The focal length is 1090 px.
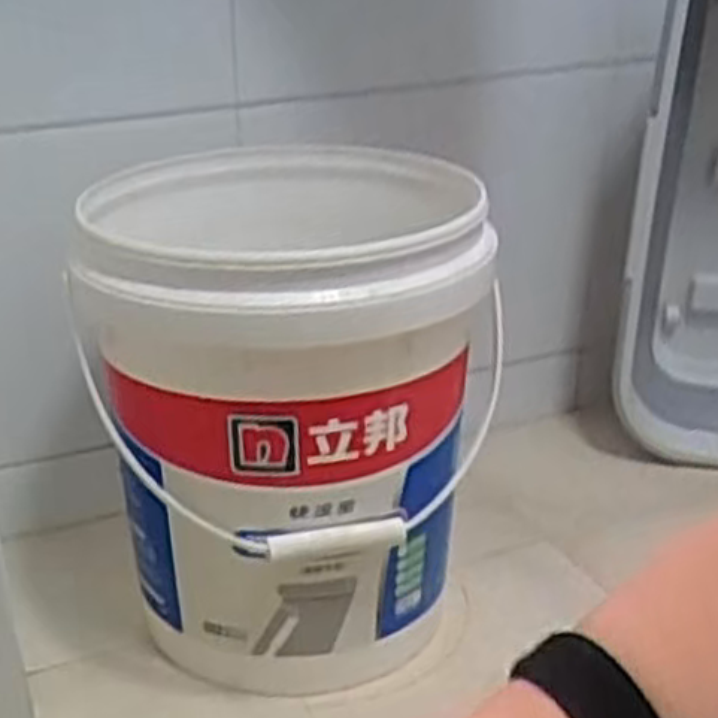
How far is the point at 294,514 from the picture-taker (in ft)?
2.476

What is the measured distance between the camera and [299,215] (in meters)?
0.943

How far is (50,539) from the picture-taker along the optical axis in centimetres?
105.2

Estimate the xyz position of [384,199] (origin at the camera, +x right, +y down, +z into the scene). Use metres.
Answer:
(0.019, -0.131, 0.947)

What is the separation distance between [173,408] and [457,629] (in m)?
0.326

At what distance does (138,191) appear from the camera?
0.882 meters

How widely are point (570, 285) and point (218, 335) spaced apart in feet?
2.169

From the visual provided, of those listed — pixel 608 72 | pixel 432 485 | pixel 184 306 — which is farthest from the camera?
pixel 608 72

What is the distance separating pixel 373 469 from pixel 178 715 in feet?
0.813

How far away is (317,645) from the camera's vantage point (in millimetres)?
804

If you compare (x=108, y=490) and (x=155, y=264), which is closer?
(x=155, y=264)

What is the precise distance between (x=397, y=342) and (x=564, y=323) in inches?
22.93

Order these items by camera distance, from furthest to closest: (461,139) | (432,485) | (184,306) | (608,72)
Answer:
(608,72), (461,139), (432,485), (184,306)

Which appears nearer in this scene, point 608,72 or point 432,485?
point 432,485

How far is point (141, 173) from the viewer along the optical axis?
89.7 cm

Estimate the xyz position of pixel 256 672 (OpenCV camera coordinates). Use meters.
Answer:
(-0.080, 0.243, 0.820)

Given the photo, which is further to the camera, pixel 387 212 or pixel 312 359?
pixel 387 212

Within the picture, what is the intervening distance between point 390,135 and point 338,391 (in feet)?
1.234

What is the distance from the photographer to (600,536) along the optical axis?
3.365 feet

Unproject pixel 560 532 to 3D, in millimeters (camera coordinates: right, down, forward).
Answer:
(191, 166, 1042)

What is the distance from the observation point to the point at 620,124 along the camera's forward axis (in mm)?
1209

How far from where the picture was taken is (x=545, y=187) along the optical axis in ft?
3.847
